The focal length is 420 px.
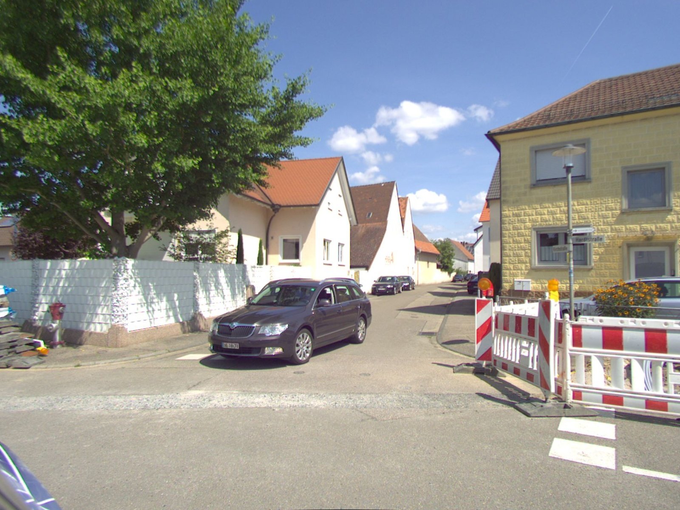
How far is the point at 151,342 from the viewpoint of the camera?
9.65 meters

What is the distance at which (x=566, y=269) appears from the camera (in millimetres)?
14367

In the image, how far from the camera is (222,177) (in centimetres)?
1054

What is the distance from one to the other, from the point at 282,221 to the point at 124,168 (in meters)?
13.3

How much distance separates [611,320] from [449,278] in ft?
227

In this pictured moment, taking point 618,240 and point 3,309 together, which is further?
point 618,240

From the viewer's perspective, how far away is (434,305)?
78.3ft

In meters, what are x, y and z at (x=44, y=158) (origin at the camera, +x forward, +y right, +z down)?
(8.48, -5.84, -1.86)

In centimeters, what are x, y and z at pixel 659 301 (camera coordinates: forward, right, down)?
(795, 607, 85)

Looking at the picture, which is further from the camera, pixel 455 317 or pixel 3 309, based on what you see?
pixel 455 317

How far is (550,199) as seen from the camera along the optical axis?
14.8m

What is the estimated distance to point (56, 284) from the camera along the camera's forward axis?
33.8 ft

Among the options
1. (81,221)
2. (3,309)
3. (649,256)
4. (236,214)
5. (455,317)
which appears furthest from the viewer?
(236,214)

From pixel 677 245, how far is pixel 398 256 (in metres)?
32.1

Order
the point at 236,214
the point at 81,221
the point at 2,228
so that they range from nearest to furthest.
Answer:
1. the point at 81,221
2. the point at 236,214
3. the point at 2,228

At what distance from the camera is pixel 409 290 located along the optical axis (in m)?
39.4

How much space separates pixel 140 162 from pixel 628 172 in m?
14.4

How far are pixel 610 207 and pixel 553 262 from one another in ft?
8.17

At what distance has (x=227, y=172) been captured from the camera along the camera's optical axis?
12.5 m

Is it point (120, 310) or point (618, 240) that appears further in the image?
point (618, 240)

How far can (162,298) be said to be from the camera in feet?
35.8

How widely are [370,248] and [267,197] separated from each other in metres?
14.8

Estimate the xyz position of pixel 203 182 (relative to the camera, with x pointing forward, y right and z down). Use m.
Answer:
(10.53, -3.36, -1.75)
